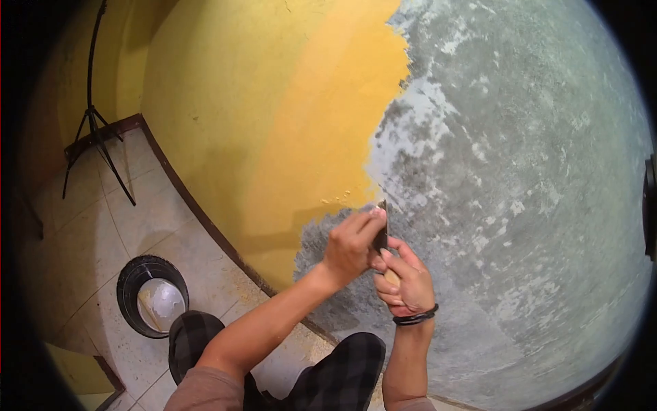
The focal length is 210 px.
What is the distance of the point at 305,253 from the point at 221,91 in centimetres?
47.9

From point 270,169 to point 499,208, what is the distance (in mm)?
463

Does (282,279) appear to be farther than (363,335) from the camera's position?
Yes

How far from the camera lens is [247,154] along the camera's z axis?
1.559 feet

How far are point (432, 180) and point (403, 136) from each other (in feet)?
0.268

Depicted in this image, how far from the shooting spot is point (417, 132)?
0.283m

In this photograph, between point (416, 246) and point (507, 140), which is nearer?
point (507, 140)

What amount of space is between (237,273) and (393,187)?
70.7 centimetres

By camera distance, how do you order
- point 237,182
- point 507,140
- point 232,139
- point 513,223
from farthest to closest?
point 237,182 > point 232,139 > point 513,223 > point 507,140

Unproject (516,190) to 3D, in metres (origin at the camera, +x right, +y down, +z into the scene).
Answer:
(0.280, -0.025, 0.239)

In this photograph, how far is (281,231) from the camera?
527mm

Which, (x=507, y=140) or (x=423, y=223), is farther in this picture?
(x=423, y=223)

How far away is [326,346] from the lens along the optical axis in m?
0.731

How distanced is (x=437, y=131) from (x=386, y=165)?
0.100 metres

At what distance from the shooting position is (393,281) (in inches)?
11.11

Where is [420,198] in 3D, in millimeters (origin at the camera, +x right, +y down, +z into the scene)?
(137, -13, 327)

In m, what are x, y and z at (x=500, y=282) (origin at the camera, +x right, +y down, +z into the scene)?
(0.330, 0.152, 0.310)

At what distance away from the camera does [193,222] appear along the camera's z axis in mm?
762

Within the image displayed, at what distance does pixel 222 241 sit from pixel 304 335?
504 millimetres

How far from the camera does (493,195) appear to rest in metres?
0.263

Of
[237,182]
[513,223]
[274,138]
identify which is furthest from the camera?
[237,182]

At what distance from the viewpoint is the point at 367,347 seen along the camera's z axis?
40.4cm

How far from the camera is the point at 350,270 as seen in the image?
0.317 metres
